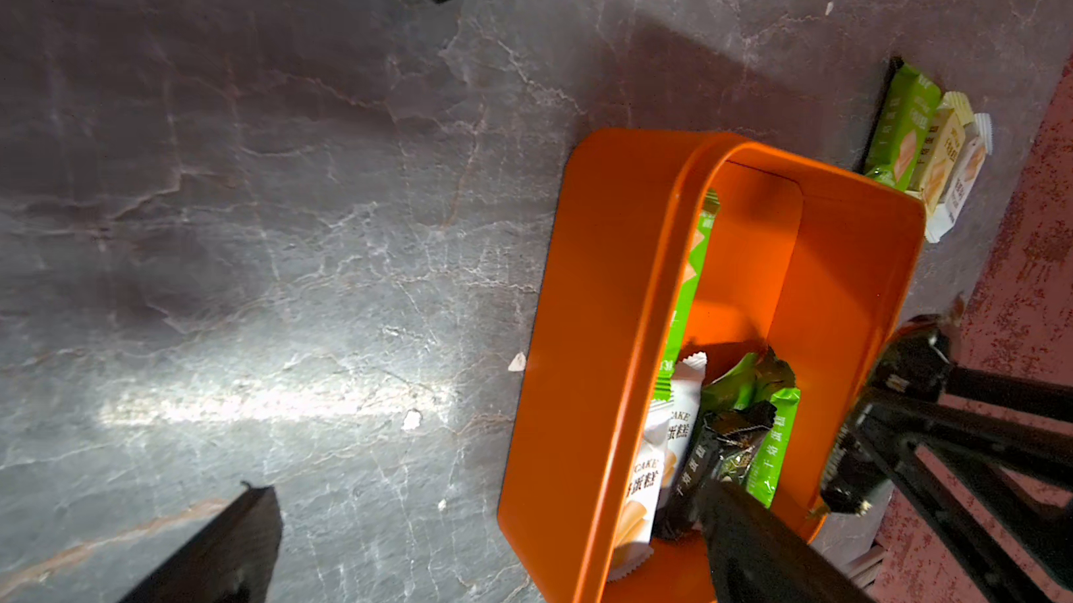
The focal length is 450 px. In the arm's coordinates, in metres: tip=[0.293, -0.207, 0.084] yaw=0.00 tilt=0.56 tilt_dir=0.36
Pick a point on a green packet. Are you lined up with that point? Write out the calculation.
Green packet: at (911, 103)
Going straight down, the gripper lands at: (386, 354)
Offset right in the picture ≈ 0.338 m
Offset up in the picture ≈ 0.083 m
Picture right, in the arm's axes = (cos(yaw), sin(yaw)) = (cos(0.00), sin(0.00)) = (1.000, 0.000)
Picture up, in the arm's axes = (-sin(yaw), cos(yaw)) = (0.000, 1.000)
Move = offset right × picture right + offset up × picture up = 0.338 × (1.000, 0.000) + 0.083 × (0.000, 1.000) = (0.338, 0.083) m
Goal = tip + move = (0.293, -0.207) + (0.338, 0.083) = (0.631, -0.124) m
Length of the move = √(0.338² + 0.083²) = 0.348 m
Lined up (within 0.02 m)? 0.348 ≥ 0.02, so no
